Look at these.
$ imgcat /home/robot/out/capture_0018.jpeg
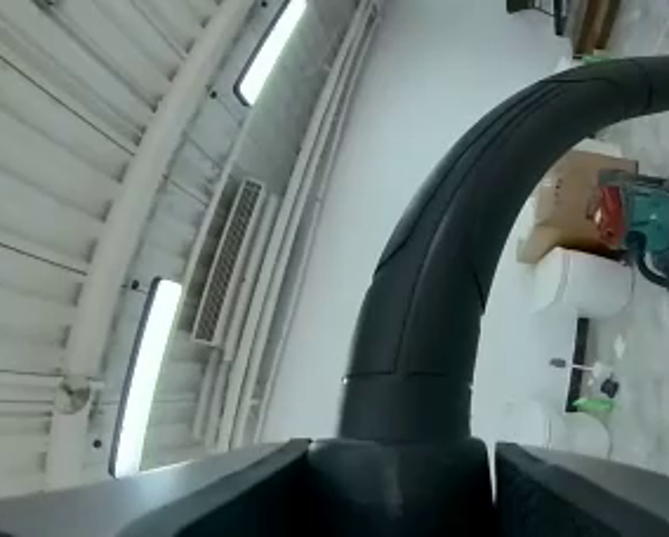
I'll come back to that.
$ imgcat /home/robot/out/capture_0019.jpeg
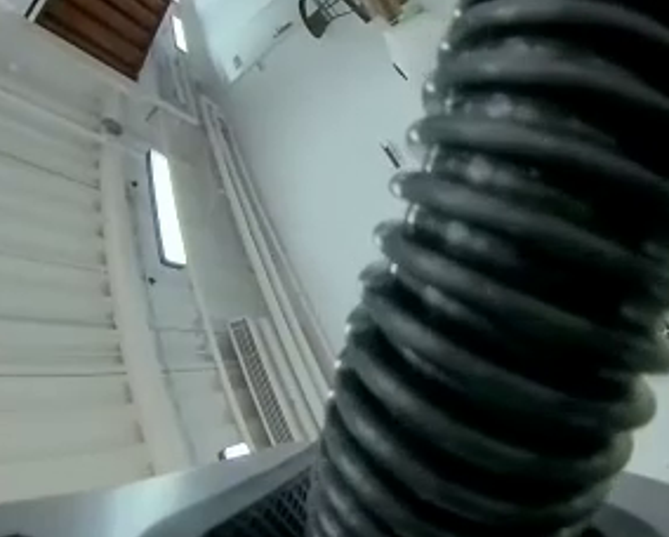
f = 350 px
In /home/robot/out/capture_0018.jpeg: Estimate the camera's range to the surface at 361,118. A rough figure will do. 352 centimetres.
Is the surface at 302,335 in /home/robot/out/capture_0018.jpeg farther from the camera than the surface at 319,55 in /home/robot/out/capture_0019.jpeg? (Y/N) N.
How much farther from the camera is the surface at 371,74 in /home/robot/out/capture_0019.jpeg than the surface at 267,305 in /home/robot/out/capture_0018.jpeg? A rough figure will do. 66 centimetres.
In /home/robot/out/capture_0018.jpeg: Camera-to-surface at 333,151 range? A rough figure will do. 342 centimetres.
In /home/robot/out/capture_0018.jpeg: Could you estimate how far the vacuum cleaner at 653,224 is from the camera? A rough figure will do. 114 centimetres.
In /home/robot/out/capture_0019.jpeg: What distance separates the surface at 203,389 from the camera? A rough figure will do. 237 centimetres.
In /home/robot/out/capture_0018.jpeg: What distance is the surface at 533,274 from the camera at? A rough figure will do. 251 centimetres.
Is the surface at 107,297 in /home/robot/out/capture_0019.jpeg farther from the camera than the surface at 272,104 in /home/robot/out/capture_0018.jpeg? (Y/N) N.
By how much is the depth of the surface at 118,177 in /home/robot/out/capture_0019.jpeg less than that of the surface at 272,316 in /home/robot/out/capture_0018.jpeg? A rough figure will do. 53 centimetres.
